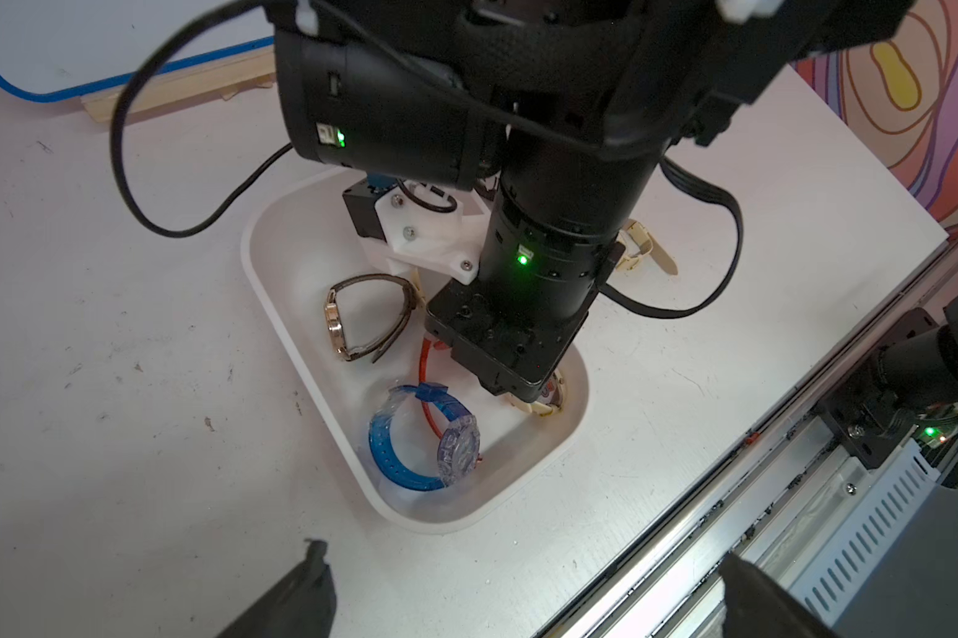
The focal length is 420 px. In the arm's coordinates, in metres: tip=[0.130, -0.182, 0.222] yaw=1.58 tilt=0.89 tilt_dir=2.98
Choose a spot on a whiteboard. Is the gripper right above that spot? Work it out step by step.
Whiteboard: pixel (59, 42)
Spot straight below the gripper: (459, 554)
Error right in the picture ~ -0.292 m
Error up in the picture ~ 0.302 m
Picture right, in the arm's axes = (cos(yaw), sin(yaw)) = (cos(1.58), sin(1.58)) = (-0.009, 1.000)
Picture up, in the arm's axes = (-sin(yaw), cos(yaw)) = (-1.000, -0.009)
Move = error right * picture right + error up * picture up = -0.292 * (-0.009, 1.000) + 0.302 * (-1.000, -0.009) = (-0.299, -0.295) m
Goal = tip + move = (0.130, -0.182) + (-0.299, -0.295) = (-0.169, -0.477) m
Length of the move = sqrt((-0.299)**2 + (-0.295)**2) = 0.420 m
Lined up (within 0.02 m)? 0.420 >= 0.02, so no
